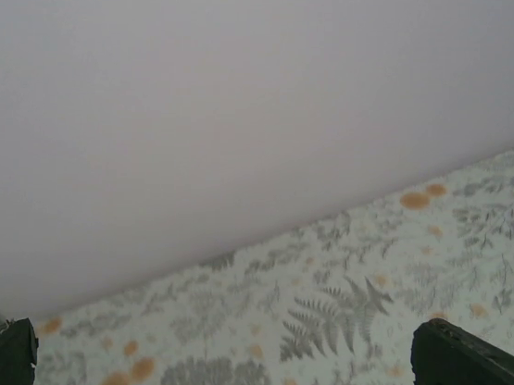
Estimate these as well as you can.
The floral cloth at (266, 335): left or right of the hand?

right

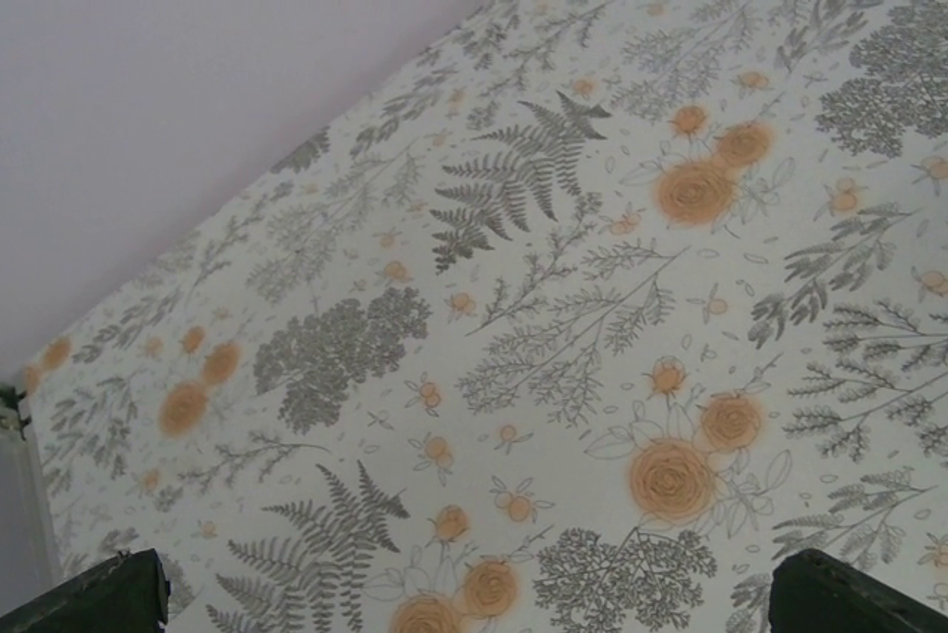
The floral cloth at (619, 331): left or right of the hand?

right

